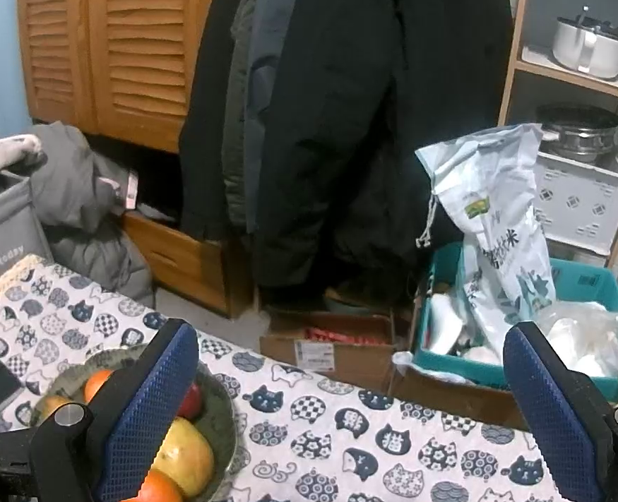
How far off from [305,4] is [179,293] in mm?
829

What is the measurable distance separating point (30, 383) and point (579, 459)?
612mm

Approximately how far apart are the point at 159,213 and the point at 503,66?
0.914 m

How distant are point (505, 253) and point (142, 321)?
1.737 ft

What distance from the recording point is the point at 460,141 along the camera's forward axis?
53.5 centimetres

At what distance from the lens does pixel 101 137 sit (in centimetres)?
105.3

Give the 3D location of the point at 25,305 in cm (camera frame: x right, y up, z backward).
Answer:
(-43.8, -9.2, -56.6)

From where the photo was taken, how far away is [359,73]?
56.6 cm

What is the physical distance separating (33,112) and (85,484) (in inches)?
54.29

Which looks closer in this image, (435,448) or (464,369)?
(435,448)

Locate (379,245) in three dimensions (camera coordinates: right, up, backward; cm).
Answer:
(11.7, 0.9, -72.2)

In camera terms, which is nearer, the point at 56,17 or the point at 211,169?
the point at 211,169

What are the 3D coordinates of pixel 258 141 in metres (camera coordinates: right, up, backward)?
(-0.079, 0.167, -0.653)

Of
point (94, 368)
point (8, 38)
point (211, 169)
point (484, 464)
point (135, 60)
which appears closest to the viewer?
point (484, 464)

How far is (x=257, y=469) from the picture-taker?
0.408 metres

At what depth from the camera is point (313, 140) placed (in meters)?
0.587

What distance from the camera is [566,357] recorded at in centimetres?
54.9

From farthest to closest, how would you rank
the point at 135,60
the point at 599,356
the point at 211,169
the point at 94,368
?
1. the point at 135,60
2. the point at 211,169
3. the point at 599,356
4. the point at 94,368

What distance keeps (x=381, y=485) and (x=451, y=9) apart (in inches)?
28.51

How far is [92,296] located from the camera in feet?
1.946

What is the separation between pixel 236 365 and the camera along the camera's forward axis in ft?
1.693

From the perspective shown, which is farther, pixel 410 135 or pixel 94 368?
pixel 410 135

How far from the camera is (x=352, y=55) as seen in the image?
55.5 centimetres
